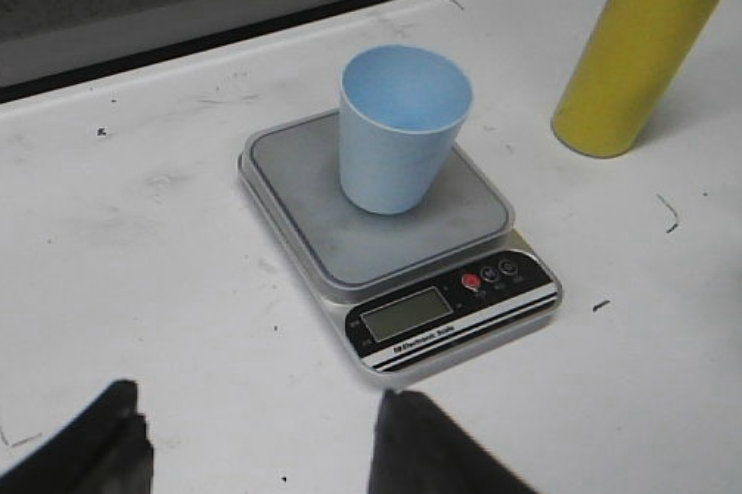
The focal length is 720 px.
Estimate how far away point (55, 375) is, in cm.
42.4
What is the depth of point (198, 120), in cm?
56.2
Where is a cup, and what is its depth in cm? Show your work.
Pixel: (403, 95)
Edges: (399, 212), (408, 45)
Size in the image = sqrt((408 - 399)^2 + (212 - 45)^2) = 167 px
Actual size: about 9.9 cm
Depth = focal length * actual size / size in the image = 720 * 9.9 / 167 = 42.7 cm
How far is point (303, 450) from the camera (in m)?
0.402
